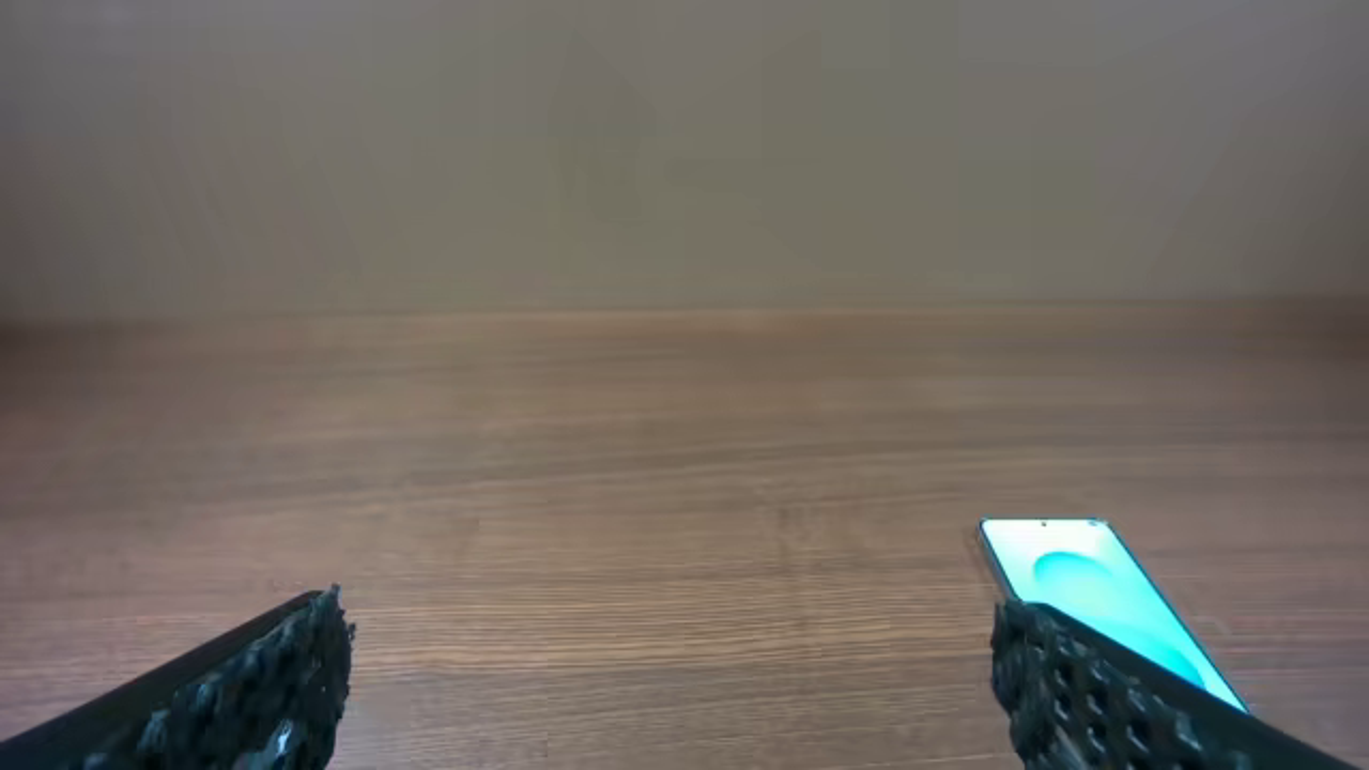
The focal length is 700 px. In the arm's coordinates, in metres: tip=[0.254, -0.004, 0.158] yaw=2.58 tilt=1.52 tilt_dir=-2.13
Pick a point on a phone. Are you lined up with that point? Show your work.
Phone: pixel (1062, 559)
Spot straight below the gripper: below the image
Gap right in the image ≈ 0.186 m
Gap up in the image ≈ 0.190 m
Image right, in the arm's axes = (cos(yaw), sin(yaw)) = (cos(2.58), sin(2.58)) = (-0.846, 0.533)
Image up, in the arm's axes = (-sin(yaw), cos(yaw)) = (-0.533, -0.846)
Move = gap right × image right + gap up × image up = 0.186 × (-0.846, 0.533) + 0.190 × (-0.533, -0.846) = (-0.259, -0.062) m
Goal = tip + move = (0.254, -0.004) + (-0.259, -0.062) = (-0.005, -0.066) m
Length of the move = √((-0.259)² + (-0.062)²) = 0.266 m
Lined up (within 0.02 m)? 0.266 ≥ 0.02, so no
